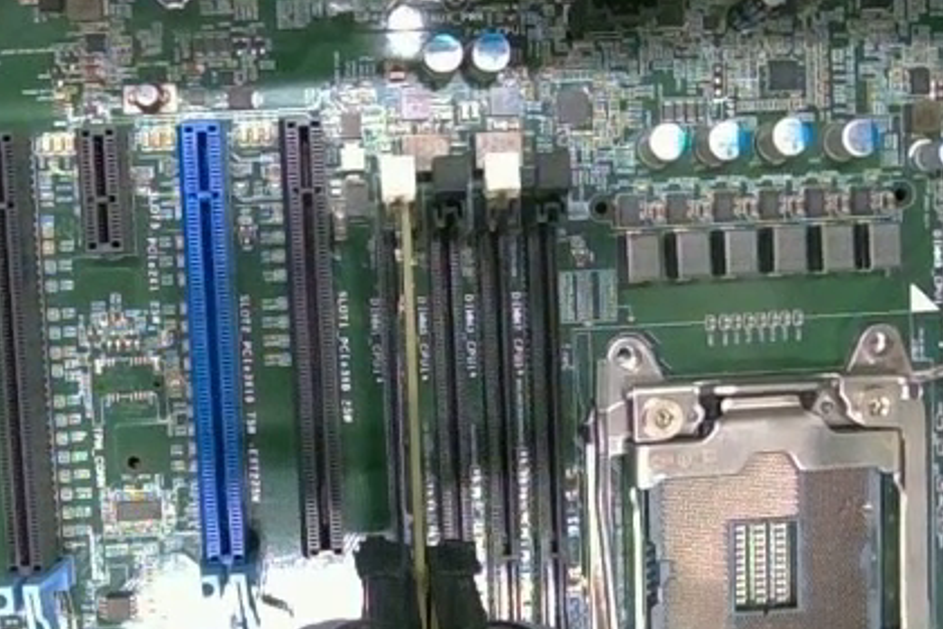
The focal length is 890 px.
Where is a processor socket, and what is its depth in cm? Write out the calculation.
Pixel: (760, 542)
Opposite edges: (601, 535), (928, 524)
Size in the image = sqrt((928 - 601)^2 + (535 - 524)^2) = 327 px
True size ≈ 7.4 cm
Distance from the camera = focal length * true size / size in the image = 890 * 7.4 / 327 = 20.1 cm
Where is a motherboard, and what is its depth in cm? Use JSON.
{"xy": [97, 46], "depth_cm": 18.5}
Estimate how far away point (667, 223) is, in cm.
19.0
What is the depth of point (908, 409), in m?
0.19
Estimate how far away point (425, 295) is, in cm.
18.8
